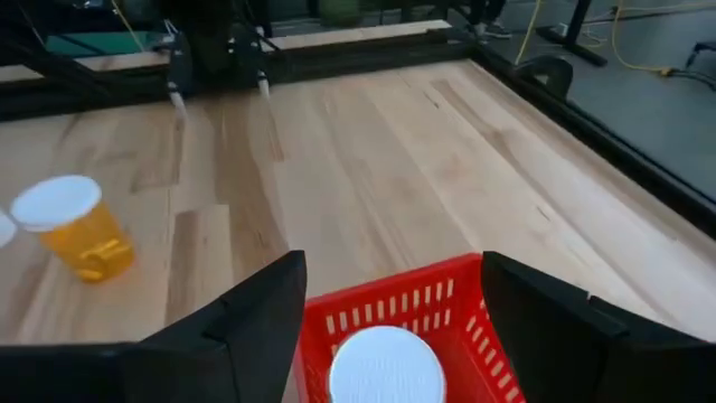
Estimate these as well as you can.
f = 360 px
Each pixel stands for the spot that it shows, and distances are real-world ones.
- Work out how far the point at (305,200) is from the point at (636,75).
- 118.9 inches.
- Can you see whether the point at (305,200) or the point at (665,100) is farther from the camera?
- The point at (665,100).
- Compute the depth of the point at (378,124) in camera coordinates.
- 16.2 inches.
- Give me the range from the camera to the point at (636,75).
- 97.6 inches.
- How far is the point at (324,268) to the point at (299,144)?
- 6.5 inches.
